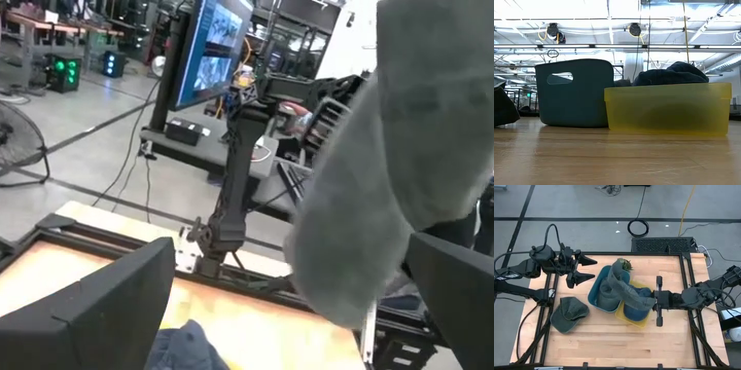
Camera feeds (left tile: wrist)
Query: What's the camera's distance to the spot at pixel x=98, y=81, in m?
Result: 6.082 m from the camera.
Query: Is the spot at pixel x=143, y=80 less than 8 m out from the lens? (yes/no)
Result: Yes.
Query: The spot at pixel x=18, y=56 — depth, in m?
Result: The depth is 4.620 m.
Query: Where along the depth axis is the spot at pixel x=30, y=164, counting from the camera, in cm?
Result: Around 251.2 cm.
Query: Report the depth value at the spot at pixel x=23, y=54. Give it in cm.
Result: The depth is 452.7 cm.
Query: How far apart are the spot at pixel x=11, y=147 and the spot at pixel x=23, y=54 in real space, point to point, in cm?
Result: Straight line: 291.5 cm.
